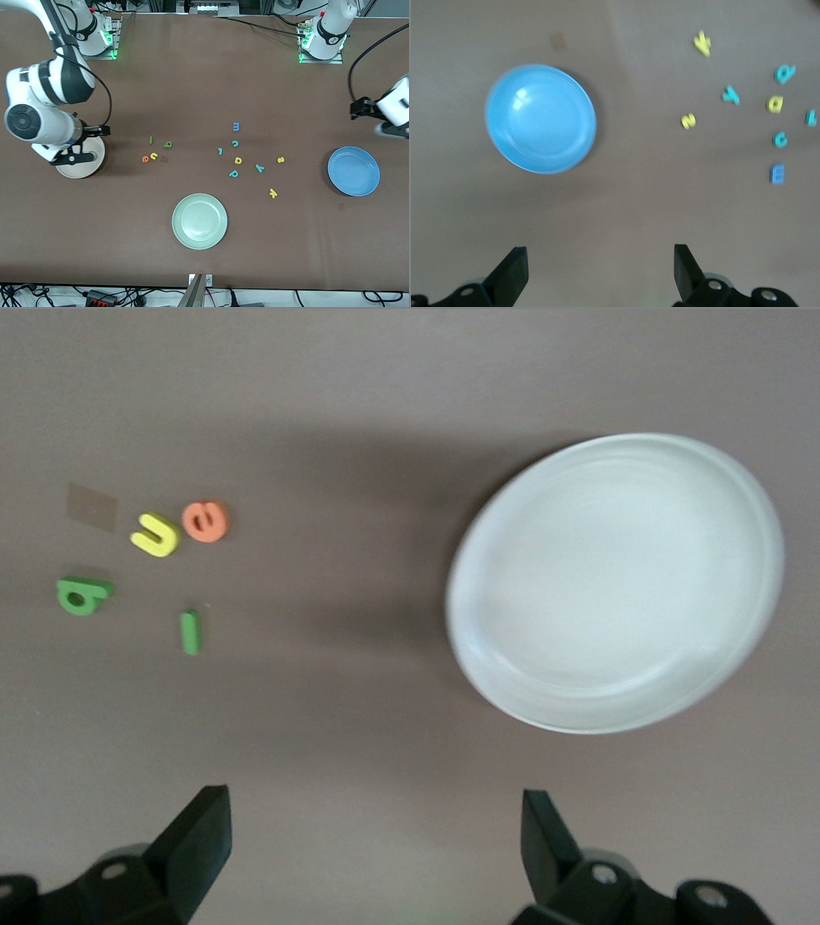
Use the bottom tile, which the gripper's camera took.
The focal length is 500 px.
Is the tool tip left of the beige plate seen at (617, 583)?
Yes
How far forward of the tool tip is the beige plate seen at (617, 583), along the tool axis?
163 millimetres
